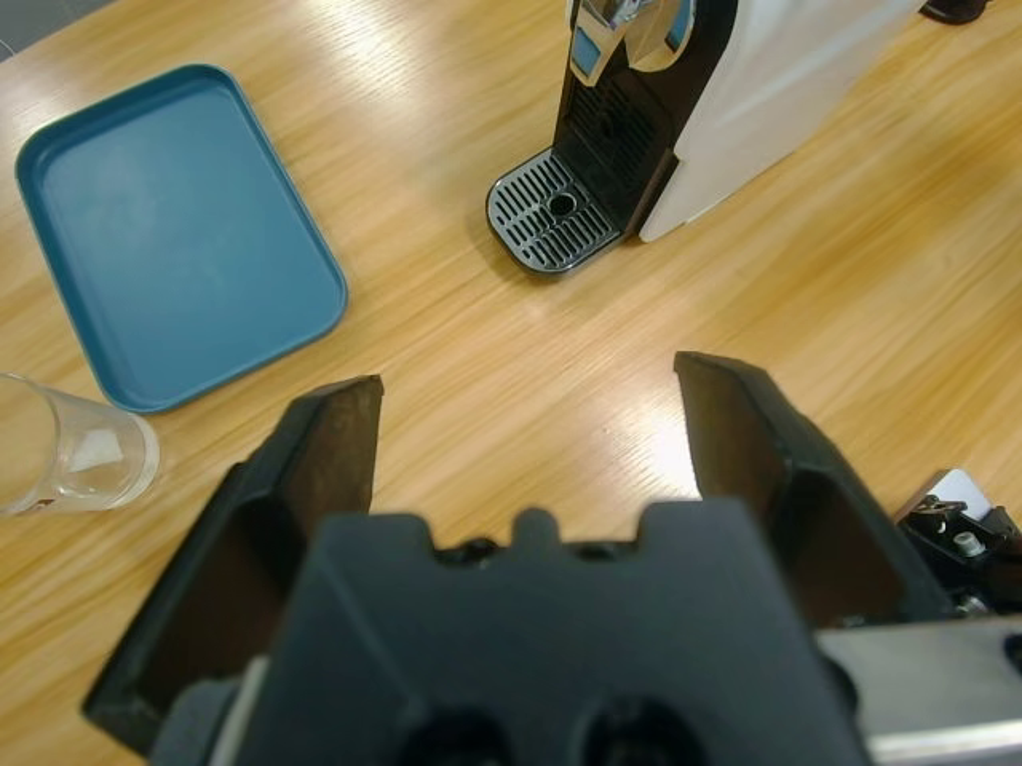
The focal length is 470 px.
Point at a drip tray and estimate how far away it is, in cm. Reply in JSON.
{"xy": [551, 224], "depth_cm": 33.9}
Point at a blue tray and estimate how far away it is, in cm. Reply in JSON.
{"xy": [194, 267], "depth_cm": 33.1}
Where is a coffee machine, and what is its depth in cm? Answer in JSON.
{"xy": [687, 94], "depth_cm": 22.2}
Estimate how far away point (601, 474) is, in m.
0.333
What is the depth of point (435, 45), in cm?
37.9
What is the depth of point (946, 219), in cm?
39.4
